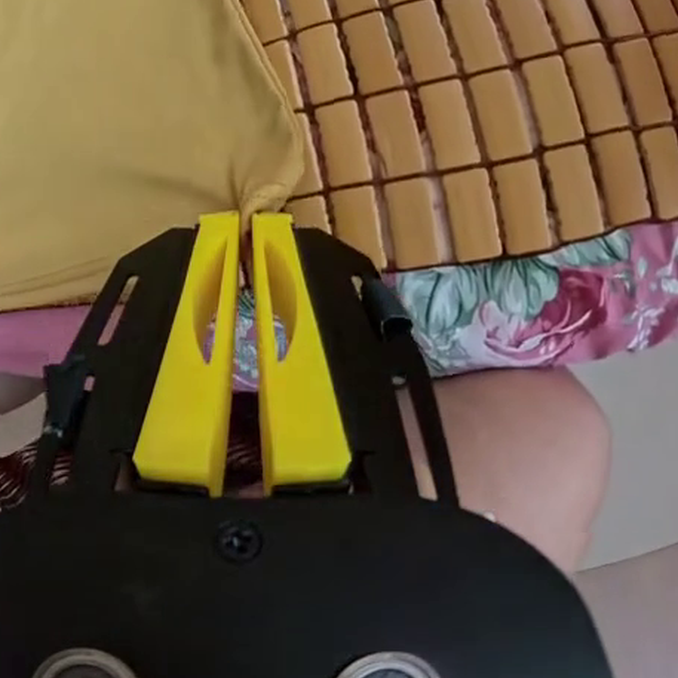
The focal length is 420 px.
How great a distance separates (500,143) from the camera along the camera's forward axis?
186 mm

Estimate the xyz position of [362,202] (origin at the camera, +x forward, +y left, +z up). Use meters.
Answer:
(0.208, -0.014, 0.069)

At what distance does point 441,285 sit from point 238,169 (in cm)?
12.7

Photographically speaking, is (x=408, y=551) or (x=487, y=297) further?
(x=487, y=297)

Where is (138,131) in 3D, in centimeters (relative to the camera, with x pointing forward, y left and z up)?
(21.6, 12.4, 12.7)

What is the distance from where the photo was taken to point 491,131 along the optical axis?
7.29 inches

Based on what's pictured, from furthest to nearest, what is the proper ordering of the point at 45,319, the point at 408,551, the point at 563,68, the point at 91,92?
1. the point at 45,319
2. the point at 91,92
3. the point at 563,68
4. the point at 408,551

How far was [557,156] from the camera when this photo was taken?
0.182 metres

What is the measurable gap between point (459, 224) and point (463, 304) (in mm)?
43

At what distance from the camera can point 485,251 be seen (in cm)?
20.4

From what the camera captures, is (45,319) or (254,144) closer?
(254,144)

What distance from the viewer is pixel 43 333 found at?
0.296m

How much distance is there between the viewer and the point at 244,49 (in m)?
0.188

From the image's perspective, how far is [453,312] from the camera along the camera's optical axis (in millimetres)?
223

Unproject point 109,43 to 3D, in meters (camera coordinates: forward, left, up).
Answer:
(0.200, 0.151, 0.194)

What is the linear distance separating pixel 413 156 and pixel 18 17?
345 mm

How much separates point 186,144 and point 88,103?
0.306ft

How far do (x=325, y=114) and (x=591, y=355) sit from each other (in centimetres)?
21.0

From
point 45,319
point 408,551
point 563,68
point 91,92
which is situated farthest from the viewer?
point 45,319

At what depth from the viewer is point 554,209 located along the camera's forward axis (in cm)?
19.1

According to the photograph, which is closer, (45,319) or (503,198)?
(503,198)

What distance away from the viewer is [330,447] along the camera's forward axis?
2.78 inches

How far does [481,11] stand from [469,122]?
0.061 meters
